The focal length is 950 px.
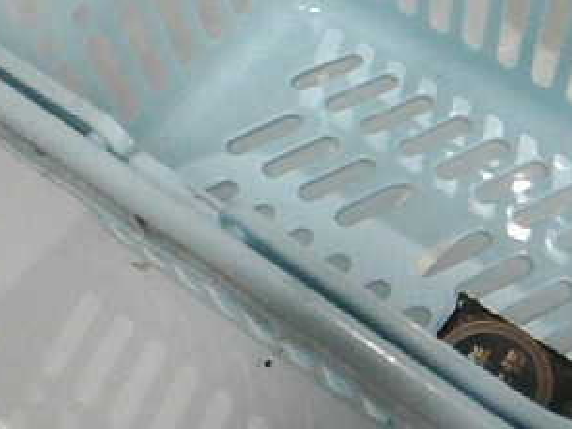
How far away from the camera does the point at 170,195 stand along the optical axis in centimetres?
23.6

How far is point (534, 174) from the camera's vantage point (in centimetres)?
43.5

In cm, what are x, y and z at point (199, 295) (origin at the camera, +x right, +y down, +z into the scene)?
(-3.8, 3.5, 42.1)

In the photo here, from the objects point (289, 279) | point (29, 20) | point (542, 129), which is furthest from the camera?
point (542, 129)

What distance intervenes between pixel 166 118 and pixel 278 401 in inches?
5.84

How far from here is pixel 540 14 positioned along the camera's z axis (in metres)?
0.402

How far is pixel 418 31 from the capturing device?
0.466 m

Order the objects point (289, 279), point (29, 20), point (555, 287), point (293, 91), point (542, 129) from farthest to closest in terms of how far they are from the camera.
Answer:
point (293, 91) > point (542, 129) > point (555, 287) > point (29, 20) > point (289, 279)

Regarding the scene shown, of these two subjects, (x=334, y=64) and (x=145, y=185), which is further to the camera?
(x=334, y=64)

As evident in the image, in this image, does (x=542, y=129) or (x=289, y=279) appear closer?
(x=289, y=279)

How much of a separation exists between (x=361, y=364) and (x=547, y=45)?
24.9 cm

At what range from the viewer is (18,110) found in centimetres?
25.5

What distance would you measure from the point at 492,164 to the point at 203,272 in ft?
0.785

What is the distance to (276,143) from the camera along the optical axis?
0.458m

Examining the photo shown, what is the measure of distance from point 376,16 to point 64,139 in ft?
0.868

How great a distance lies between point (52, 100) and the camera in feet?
0.838

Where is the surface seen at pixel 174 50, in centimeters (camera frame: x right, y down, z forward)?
(-5.0, -7.4, 44.5)

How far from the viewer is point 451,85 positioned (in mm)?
463

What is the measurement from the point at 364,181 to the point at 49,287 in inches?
5.89

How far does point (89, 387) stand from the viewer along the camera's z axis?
0.414 metres

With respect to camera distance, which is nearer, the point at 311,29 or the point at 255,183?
the point at 255,183

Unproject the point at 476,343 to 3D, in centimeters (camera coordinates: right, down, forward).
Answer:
(7.5, 5.1, 36.5)

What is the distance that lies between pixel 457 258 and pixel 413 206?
33 millimetres
